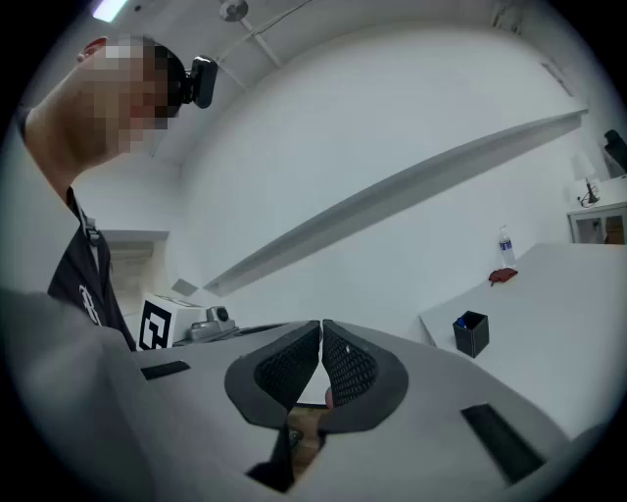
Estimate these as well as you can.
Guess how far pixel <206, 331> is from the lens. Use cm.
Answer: 11.5 cm from the camera.
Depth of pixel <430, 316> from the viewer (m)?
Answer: Around 0.573 m.
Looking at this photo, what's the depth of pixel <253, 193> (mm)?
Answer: It's 800 mm away.
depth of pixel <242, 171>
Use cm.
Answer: Somewhere near 83.7 cm.
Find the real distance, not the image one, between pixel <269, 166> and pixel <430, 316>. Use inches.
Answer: roughly 45.4 in
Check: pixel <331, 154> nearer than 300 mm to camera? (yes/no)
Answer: no
